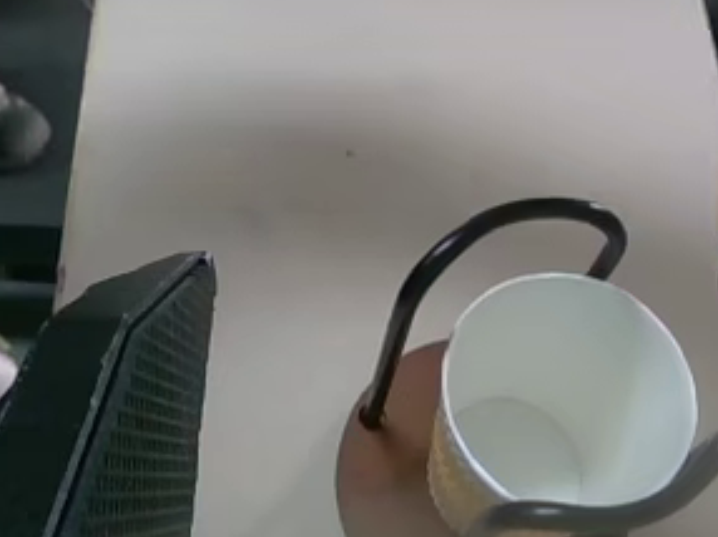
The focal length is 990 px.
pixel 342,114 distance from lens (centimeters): 42.6
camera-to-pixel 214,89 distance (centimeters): 42.3
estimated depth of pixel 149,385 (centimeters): 8.0
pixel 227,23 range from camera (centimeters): 44.1
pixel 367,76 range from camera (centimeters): 43.7
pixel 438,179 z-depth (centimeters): 41.5
